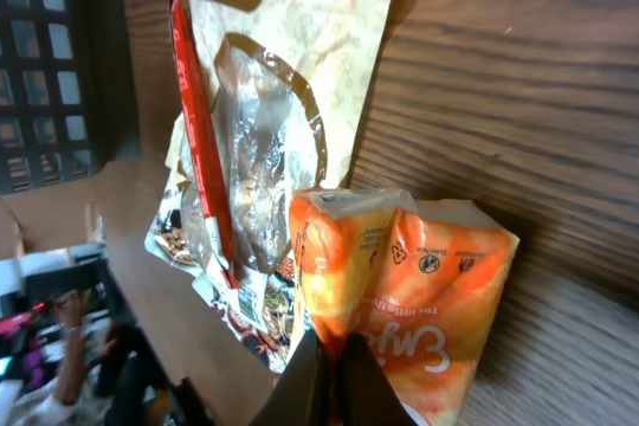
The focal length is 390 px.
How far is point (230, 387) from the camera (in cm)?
31.6
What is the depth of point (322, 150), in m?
0.145
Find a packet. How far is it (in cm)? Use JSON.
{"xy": [405, 259], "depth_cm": 8.9}
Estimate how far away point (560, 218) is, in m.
0.096
